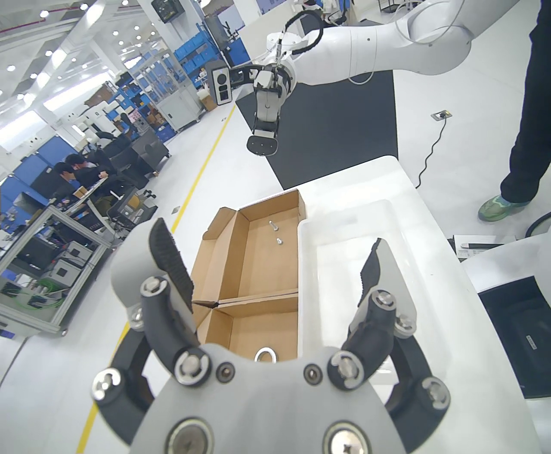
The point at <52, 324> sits 2082 mm from the camera.
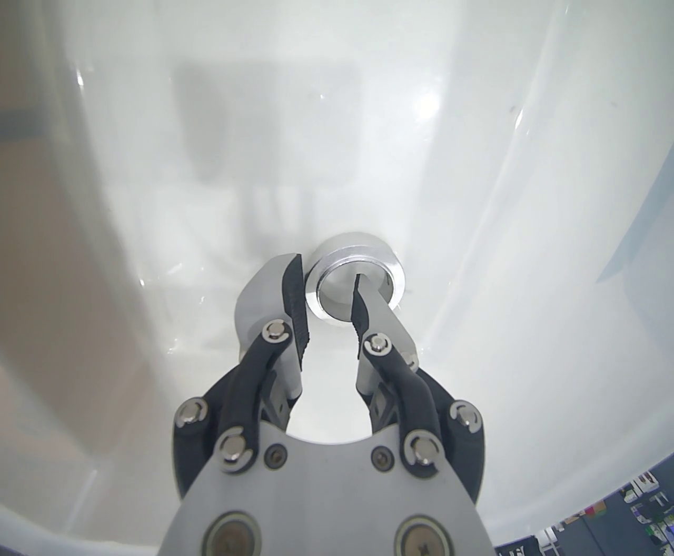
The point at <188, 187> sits 101 mm from the camera.
